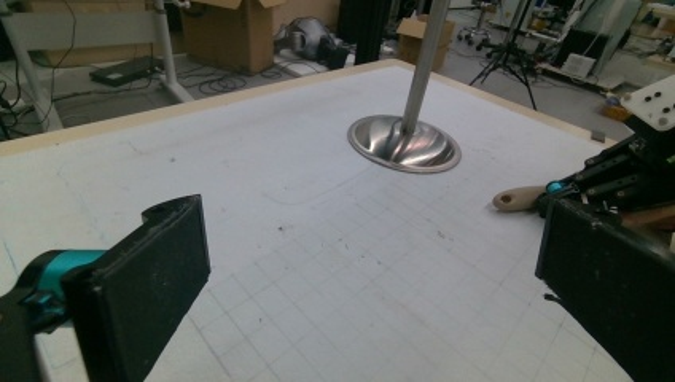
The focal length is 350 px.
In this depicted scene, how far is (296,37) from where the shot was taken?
8.064ft

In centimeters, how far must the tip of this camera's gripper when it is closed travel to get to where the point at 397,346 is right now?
15.3

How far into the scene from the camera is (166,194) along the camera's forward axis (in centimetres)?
32.1

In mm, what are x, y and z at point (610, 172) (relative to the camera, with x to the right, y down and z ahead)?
(262, -18, 329)

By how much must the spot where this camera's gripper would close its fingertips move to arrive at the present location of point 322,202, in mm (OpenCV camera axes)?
(-25, 4, 226)

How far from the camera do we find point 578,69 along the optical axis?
9.861 ft

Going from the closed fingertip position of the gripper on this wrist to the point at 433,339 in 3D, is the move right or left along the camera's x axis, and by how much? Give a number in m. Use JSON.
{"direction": "right", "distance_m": 0.056}

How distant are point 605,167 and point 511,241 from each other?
0.116 meters

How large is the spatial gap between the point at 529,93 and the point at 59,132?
289.4 cm

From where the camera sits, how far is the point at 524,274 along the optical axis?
29.4 centimetres

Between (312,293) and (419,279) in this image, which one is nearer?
(312,293)

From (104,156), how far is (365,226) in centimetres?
28.0

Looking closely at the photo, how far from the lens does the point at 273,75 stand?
2.240m

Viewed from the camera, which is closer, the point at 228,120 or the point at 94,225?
the point at 94,225

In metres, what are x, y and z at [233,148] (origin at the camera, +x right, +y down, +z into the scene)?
(-0.120, -0.049, 0.398)

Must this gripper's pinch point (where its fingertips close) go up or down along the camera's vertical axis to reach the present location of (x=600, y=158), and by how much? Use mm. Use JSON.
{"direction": "up", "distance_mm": 40}

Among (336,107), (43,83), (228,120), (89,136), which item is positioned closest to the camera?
(89,136)

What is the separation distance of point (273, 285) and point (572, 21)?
3969mm

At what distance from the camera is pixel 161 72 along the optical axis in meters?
2.047

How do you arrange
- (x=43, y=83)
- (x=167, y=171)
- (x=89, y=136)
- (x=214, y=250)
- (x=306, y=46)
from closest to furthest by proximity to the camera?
(x=214, y=250) → (x=167, y=171) → (x=89, y=136) → (x=43, y=83) → (x=306, y=46)

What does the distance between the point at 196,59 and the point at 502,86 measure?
2.318m

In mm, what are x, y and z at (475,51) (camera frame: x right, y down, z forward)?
(1384, -1406, 3467)

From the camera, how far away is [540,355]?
0.236 metres

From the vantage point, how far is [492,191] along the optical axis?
39.0 centimetres

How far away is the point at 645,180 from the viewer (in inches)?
11.96

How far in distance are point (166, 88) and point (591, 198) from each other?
2097mm
